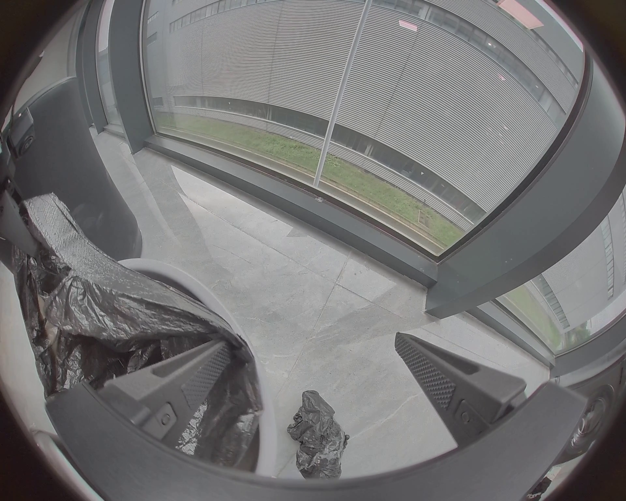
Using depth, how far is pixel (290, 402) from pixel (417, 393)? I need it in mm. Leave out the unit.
277
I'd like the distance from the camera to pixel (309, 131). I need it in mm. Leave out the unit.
367
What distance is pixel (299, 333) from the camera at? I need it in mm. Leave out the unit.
310
